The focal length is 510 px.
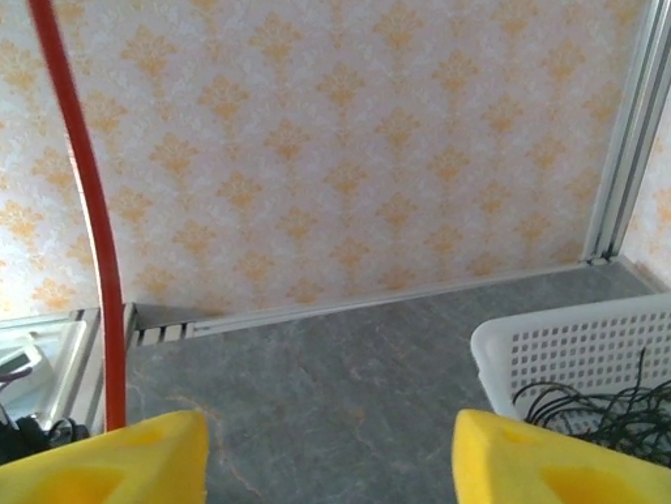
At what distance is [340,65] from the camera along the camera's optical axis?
601mm

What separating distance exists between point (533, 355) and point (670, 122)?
1.259 feet

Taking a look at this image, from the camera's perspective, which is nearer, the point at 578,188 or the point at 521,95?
the point at 521,95

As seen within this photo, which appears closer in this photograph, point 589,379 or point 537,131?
point 589,379

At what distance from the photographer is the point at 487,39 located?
61.1 cm

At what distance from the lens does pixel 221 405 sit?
57.9cm

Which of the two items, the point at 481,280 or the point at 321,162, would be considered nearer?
the point at 321,162

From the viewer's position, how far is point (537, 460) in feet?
0.235

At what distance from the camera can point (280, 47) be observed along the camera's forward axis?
57.8 centimetres

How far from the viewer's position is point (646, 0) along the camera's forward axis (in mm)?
614

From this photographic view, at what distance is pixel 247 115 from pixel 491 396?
0.416 m

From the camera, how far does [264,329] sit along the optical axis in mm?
677

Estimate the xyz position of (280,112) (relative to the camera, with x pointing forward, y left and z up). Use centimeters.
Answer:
(62.1, 6.8, 17.0)

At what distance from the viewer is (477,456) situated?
3.21 inches

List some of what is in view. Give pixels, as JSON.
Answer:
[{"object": "red cable", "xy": [90, 195]}]

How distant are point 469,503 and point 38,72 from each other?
63.2cm

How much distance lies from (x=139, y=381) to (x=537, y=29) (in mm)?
646

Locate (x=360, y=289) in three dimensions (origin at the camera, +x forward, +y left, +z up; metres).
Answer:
(0.794, -0.039, -0.057)
